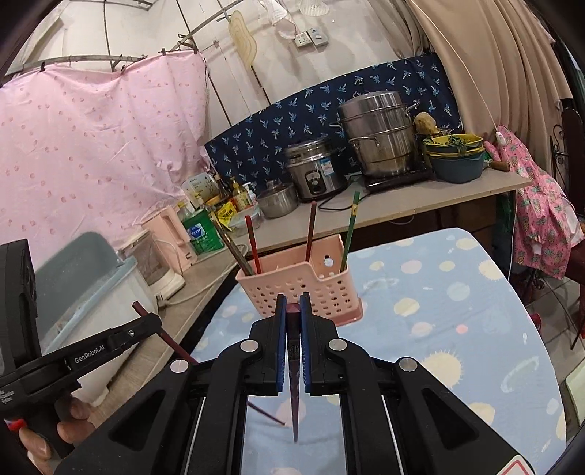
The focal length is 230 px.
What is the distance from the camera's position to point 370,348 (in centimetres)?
31.0

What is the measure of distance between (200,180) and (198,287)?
2.673ft

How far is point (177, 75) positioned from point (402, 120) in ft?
3.991

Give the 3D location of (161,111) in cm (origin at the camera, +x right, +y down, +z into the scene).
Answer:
(-69.7, -70.5, 88.2)

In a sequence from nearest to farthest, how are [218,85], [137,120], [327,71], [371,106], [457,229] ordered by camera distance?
[457,229] < [371,106] < [137,120] < [327,71] < [218,85]

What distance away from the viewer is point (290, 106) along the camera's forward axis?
3.340 feet

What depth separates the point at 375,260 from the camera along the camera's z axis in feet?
1.673

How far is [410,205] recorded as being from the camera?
2.011 ft

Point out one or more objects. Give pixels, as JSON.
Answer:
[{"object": "holder", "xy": [300, 289]}]

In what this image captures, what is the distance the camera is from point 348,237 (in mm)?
358

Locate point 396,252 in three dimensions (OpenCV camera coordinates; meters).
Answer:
(0.241, 0.017, 0.499)

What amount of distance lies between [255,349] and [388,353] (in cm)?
29.3

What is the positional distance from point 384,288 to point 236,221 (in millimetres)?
710

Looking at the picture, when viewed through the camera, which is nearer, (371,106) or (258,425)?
(258,425)

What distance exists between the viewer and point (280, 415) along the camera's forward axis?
26.1 cm

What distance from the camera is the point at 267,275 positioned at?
353 millimetres

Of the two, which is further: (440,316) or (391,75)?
(391,75)

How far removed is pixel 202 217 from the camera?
2.772 feet
